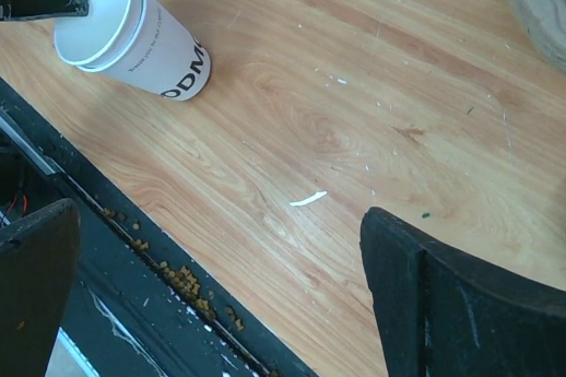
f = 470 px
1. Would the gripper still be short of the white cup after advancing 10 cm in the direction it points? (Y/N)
Y.
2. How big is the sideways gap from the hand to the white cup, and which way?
Seen from the wrist camera, the white cup is offset from the fingertips by 8.1 cm to the left.
